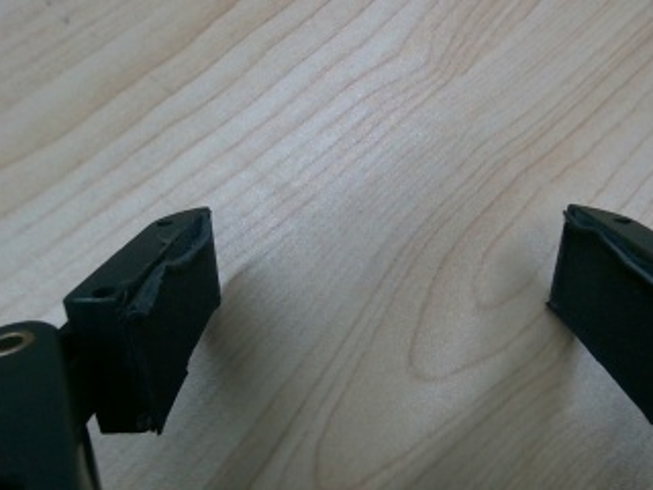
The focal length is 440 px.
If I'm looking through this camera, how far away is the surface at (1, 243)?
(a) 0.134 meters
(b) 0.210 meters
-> a
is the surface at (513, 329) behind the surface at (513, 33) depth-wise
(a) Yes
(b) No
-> b
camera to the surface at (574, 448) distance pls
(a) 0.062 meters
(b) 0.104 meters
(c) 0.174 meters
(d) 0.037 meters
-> b
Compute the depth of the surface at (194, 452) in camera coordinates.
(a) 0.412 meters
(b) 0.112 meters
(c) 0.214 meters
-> b
